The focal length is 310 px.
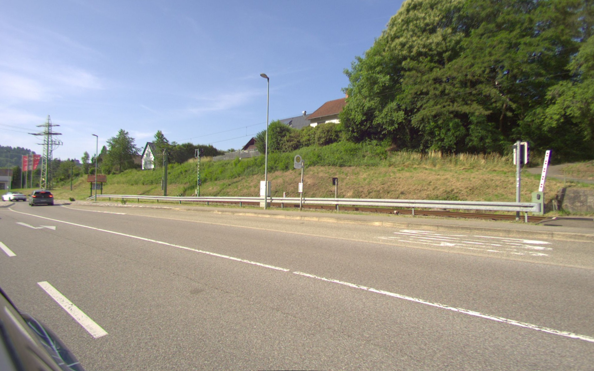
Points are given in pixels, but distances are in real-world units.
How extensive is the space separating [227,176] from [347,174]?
21.8 meters

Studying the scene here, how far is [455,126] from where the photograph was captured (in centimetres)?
2636

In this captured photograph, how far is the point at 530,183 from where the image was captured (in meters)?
18.5

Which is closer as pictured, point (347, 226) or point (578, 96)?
point (347, 226)

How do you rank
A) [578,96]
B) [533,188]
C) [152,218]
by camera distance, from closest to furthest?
[152,218]
[533,188]
[578,96]

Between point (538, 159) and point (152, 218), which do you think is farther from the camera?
point (538, 159)

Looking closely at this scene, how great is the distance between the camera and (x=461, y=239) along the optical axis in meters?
8.75

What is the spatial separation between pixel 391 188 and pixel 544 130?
1408 cm

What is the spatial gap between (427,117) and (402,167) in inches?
173

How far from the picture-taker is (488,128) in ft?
82.4

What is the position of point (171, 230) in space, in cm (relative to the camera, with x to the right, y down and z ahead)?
(-456, 167, 1165)

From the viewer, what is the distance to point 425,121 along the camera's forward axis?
25.3 meters

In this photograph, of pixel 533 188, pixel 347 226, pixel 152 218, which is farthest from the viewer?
pixel 533 188

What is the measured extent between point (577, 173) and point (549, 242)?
706 inches

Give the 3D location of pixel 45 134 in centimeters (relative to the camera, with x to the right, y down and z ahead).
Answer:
(-4452, -872, 5565)

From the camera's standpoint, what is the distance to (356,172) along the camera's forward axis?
28.8m

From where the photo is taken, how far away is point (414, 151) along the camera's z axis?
1221 inches

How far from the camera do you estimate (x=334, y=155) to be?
112 ft

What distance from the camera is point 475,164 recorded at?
2261cm

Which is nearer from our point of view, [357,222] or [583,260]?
[583,260]

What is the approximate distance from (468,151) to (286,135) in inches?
869

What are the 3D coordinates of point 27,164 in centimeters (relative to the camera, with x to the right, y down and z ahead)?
(-5604, -419, 6516)

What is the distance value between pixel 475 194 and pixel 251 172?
28.6 m
